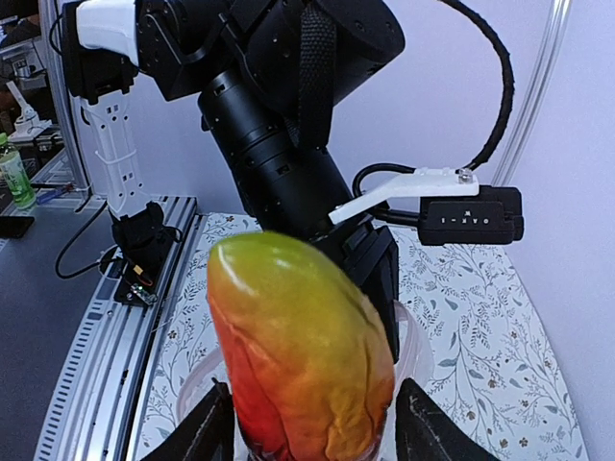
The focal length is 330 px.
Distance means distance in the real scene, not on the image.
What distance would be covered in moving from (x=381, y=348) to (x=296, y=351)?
0.093 feet

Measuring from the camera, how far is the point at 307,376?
7.8cm

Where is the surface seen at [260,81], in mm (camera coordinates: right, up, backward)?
(-22, 68, -139)

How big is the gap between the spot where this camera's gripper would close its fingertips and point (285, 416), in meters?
0.02

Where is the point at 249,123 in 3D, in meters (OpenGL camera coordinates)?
(-0.031, 0.055, -0.164)

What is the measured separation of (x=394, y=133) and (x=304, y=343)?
645mm

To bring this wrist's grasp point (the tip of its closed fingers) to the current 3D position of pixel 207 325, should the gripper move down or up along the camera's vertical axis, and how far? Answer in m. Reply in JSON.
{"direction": "down", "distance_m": 0.103}

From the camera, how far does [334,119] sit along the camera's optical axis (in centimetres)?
63.6

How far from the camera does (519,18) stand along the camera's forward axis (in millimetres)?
472

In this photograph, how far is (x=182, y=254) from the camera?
1.999 feet

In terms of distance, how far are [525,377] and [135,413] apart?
627 mm

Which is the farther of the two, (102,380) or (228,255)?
(102,380)

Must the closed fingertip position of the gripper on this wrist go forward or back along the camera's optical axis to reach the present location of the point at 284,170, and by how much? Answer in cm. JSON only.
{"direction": "forward", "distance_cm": 7.2}

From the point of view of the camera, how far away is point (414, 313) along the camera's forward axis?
54.8 cm

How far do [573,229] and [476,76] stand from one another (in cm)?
36.1

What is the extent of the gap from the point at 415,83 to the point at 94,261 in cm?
73.1

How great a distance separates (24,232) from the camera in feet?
1.92

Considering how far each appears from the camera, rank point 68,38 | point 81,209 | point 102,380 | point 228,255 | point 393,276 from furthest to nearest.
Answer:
point 81,209 → point 102,380 → point 68,38 → point 393,276 → point 228,255

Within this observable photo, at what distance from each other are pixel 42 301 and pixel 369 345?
2.134 ft

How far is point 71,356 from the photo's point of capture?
0.40 meters

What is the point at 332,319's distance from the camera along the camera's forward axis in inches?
3.15

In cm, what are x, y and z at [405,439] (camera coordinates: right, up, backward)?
(2.8, -6.2, -7.9)

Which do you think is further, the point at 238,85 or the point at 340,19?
the point at 238,85

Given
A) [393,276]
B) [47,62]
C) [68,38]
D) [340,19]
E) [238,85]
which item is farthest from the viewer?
[47,62]

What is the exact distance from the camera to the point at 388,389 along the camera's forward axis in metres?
0.09

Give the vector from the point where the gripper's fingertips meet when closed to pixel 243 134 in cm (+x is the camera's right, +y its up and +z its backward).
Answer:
(-3.6, 10.1, -7.2)
